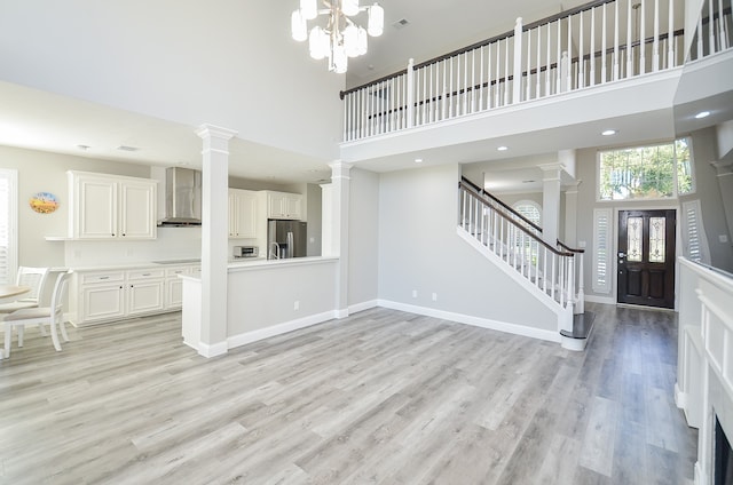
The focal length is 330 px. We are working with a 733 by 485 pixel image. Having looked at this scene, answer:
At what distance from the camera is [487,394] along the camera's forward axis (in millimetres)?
2994

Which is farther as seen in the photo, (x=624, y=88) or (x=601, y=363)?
(x=601, y=363)

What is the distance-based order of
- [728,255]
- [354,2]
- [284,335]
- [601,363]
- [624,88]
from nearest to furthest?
1. [728,255]
2. [354,2]
3. [624,88]
4. [601,363]
5. [284,335]

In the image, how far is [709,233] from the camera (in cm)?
176

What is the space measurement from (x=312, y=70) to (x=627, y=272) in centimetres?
744

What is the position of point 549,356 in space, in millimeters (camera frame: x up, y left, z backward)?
(-1369, -2195, -3914)

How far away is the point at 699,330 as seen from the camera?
2.43m

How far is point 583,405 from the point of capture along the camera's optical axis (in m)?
2.81

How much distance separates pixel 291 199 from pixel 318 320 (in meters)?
3.52

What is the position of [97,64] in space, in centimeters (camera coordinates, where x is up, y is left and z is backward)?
(161, 243, -295)

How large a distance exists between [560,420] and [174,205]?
639 centimetres

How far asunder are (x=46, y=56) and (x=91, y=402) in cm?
292

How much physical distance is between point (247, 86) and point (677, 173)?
14.6ft

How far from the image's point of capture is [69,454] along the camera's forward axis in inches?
83.0

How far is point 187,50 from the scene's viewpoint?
352 centimetres

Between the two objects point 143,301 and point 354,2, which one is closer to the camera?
point 354,2

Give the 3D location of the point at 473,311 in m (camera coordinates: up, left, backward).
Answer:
(-1.10, -1.70, -5.18)

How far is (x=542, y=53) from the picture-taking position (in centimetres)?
485

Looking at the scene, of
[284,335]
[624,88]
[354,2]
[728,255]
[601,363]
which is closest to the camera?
[728,255]

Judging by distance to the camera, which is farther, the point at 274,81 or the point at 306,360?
the point at 274,81

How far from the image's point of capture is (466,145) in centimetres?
421

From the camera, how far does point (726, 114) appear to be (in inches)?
56.6

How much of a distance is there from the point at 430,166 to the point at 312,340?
11.3ft
